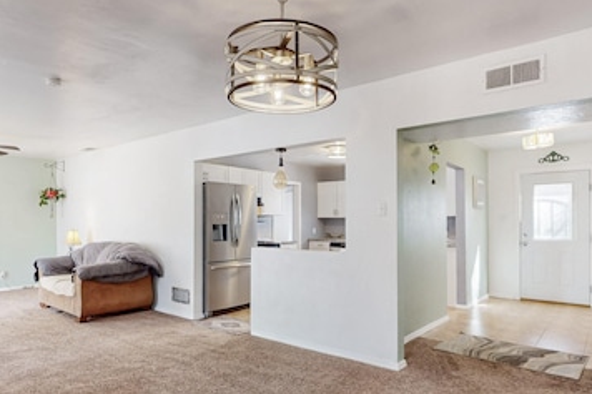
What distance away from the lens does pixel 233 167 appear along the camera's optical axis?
6.40 meters

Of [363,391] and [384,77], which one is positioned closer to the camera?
[363,391]

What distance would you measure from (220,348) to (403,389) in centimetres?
192

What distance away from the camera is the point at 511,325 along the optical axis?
5.16 metres

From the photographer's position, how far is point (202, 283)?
5636mm

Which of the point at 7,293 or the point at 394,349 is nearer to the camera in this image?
the point at 394,349

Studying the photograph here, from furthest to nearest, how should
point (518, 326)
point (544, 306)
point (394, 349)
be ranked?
point (544, 306) > point (518, 326) > point (394, 349)

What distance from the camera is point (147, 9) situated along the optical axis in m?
2.56

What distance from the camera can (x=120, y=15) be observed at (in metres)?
2.64

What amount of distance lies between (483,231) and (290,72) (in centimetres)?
600

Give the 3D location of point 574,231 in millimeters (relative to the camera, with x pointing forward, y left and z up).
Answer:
(6453, -4152, -539)

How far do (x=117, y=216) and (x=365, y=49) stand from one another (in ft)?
17.1

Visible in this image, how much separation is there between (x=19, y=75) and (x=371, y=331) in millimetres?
3759

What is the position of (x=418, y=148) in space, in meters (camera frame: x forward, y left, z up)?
(4.39, -1.23, 0.47)

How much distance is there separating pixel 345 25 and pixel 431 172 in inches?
100

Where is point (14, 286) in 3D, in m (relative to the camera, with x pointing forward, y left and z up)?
(7.94, 5.30, -1.70)

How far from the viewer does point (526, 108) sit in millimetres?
3075

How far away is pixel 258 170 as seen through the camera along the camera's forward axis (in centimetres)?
699

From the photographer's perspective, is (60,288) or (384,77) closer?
(384,77)

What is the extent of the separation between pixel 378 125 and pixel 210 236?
9.37ft

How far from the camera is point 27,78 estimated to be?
3.76 metres

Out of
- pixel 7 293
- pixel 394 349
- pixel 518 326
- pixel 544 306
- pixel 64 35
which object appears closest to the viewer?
pixel 64 35

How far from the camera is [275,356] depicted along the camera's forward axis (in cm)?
402
